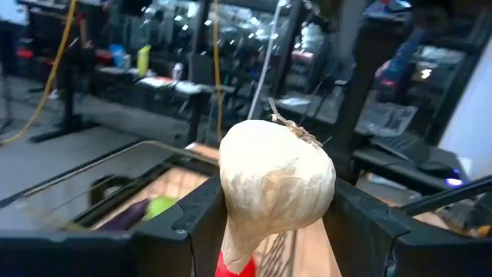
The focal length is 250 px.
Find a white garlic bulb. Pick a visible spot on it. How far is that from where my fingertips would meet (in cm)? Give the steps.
Where the fingertips would meet: at (271, 184), depth: about 11.0 cm
White garlic bulb: at (277, 168), depth: about 8.3 cm
Forward = object depth - fingertip depth = 8.3 - 11.0 = -2.7 cm
Right of the fingertips: about 0.0 cm
Down from the fingertips: about -1.0 cm
Straight-line distance = sqrt(forward^2 + right^2 + down^2) = sqrt((-2.7)^2 + 0.0^2 + (-1.0)^2) = 2.9 cm
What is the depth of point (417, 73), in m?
3.031
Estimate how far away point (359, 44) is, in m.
0.438
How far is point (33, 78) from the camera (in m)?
3.238
